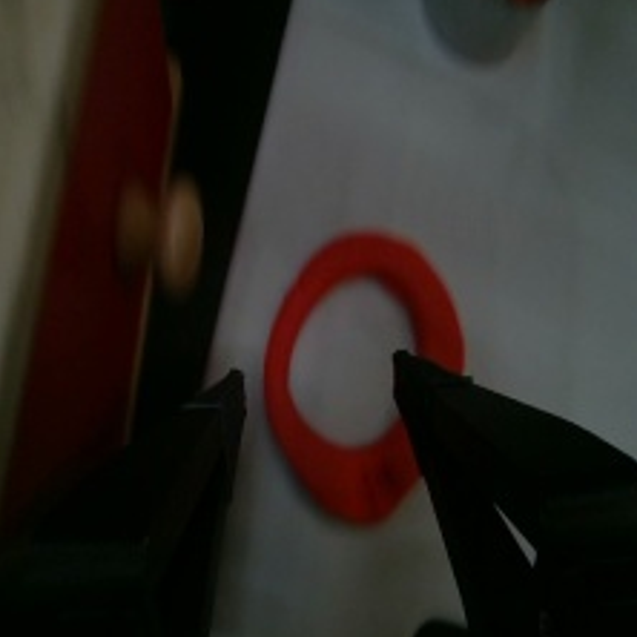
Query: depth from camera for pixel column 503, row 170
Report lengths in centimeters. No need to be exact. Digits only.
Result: 21
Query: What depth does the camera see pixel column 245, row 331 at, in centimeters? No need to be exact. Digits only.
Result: 17
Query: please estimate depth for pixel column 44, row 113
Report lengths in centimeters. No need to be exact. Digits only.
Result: 7
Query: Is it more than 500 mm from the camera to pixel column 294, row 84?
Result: no
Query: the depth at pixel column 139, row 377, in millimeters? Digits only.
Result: 163
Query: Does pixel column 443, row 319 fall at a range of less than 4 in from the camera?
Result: no
